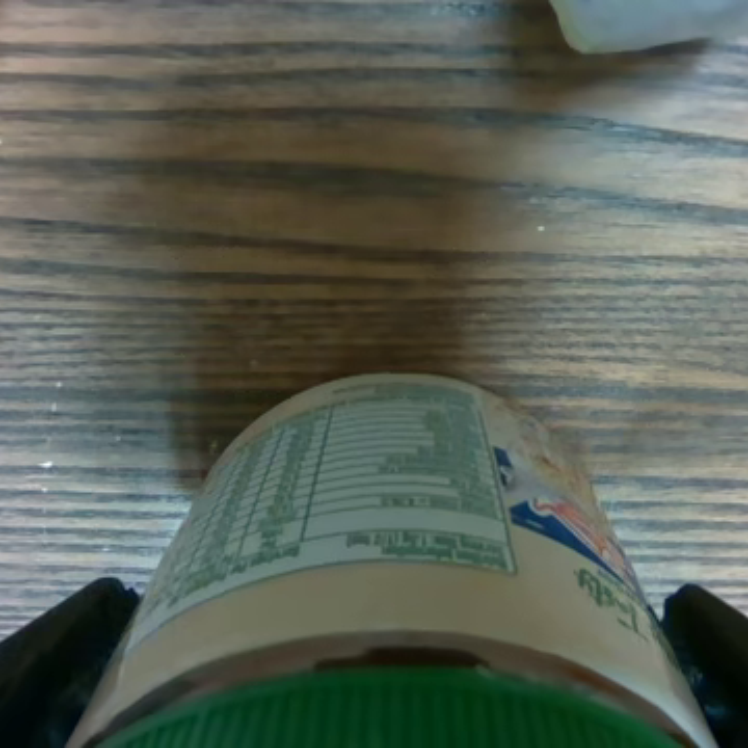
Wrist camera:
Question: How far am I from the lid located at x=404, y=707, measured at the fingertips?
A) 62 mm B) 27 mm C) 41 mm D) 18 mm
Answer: C) 41 mm

